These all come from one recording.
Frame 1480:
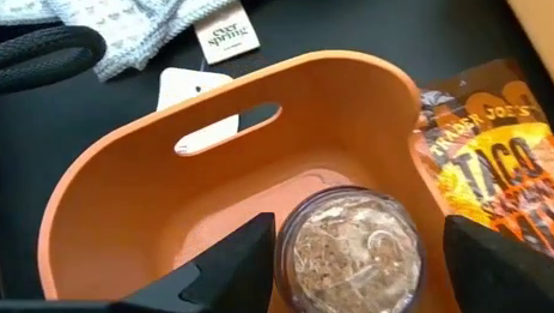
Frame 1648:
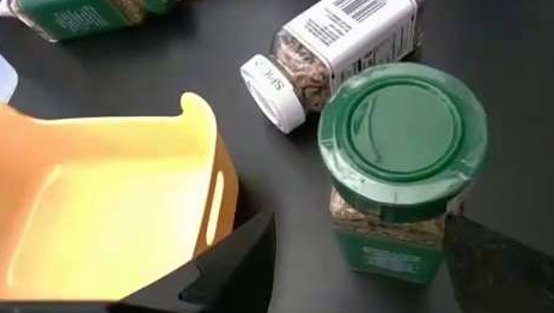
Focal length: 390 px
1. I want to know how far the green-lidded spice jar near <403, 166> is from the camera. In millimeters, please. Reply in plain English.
From the viewpoint of this photo, the green-lidded spice jar near <403, 166> is 96 millimeters away.
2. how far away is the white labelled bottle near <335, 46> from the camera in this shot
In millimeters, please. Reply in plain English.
The scene depth at the white labelled bottle near <335, 46> is 202 millimeters.
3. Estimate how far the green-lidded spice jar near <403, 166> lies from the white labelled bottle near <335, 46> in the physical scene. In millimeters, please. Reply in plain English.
Going straight from the white labelled bottle near <335, 46> to the green-lidded spice jar near <403, 166> covers 122 millimeters.
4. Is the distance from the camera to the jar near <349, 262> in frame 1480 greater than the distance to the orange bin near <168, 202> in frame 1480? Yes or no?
No.
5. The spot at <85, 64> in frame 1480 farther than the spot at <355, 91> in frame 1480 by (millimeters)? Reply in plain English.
The spot at <85, 64> in frame 1480 sits deeper in the scene than the spot at <355, 91> in frame 1480, by 28 millimeters.
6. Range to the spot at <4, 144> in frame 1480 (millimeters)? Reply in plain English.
Looking through the camera, the spot at <4, 144> in frame 1480 is about 170 millimeters away.
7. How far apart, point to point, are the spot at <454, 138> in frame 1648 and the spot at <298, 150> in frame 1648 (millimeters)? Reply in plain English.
As the crow flies, the spot at <454, 138> in frame 1648 to the spot at <298, 150> in frame 1648 is 137 millimeters.
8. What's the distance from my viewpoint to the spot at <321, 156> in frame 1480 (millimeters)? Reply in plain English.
Along the camera's viewing axis, the spot at <321, 156> in frame 1480 is 155 millimeters out.
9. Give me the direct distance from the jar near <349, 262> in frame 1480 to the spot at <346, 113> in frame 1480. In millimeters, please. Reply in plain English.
Measured point to point, the jar near <349, 262> in frame 1480 and the spot at <346, 113> in frame 1480 are 52 millimeters apart.
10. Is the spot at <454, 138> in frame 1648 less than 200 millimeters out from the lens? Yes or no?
Yes.
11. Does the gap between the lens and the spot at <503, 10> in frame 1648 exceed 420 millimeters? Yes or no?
No.
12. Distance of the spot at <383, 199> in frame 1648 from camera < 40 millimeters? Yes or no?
No.
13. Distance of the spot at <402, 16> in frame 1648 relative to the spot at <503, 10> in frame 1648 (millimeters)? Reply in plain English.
The 3D distance between the spot at <503, 10> in frame 1648 and the spot at <402, 16> in frame 1648 comes to 88 millimeters.
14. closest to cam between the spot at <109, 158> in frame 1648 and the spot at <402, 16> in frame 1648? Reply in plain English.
In the comparison between the spot at <109, 158> in frame 1648 and the spot at <402, 16> in frame 1648, the closer to the camera is the spot at <402, 16> in frame 1648.
